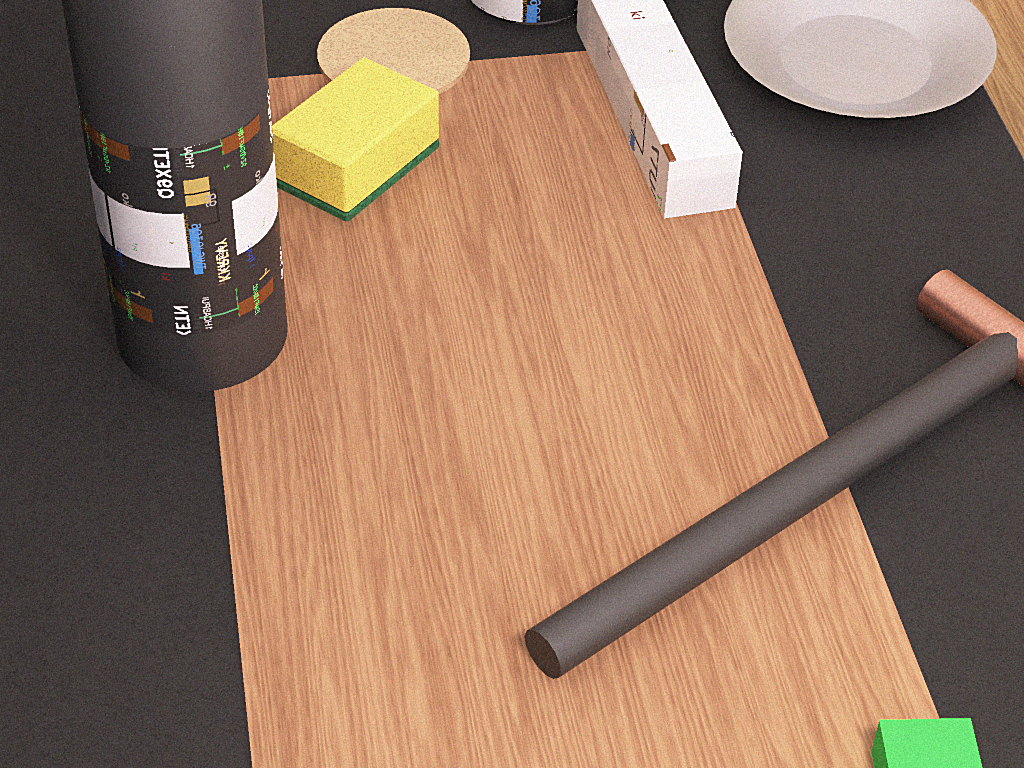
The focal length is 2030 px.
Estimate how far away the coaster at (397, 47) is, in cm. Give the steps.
Real size ≈ 9.1 cm
Edge pixels: (321, 40), (469, 55)
Size in pixels = sqrt((469 - 321)^2 + (55 - 40)^2) = 149 px
Depth = focal length * real size / size in pixels = 2030 * 9.1 / 149 = 124.0 cm
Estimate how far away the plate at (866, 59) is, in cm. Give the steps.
Real size ≈ 15.5 cm
Edge pixels: (735, 59), (995, 59)
Size in pixels = 995 - 735 = 260 px
Depth = focal length * real size / size in pixels = 2030 * 15.5 / 260 = 121.0 cm
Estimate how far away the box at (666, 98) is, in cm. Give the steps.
Real size ≈ 5.7 cm
Edge pixels: (619, 121), (705, 81)
Size in pixels = sqrt((705 - 619)^2 + (121 - 81)^2) = 95 px
Depth = focal length * real size / size in pixels = 2030 * 5.7 / 95 = 121.8 cm
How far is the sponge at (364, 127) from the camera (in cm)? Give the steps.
Real size ≈ 9.7 cm
Edge pixels: (287, 192), (419, 83)
Size in pixels = sqrt((419 - 287)^2 + (192 - 83)^2) = 171 px
Depth = focal length * real size / size in pixels = 2030 * 9.7 / 171 = 115.2 cm
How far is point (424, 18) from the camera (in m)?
1.249
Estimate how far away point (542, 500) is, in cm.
97.5
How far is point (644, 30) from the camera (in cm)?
118.1
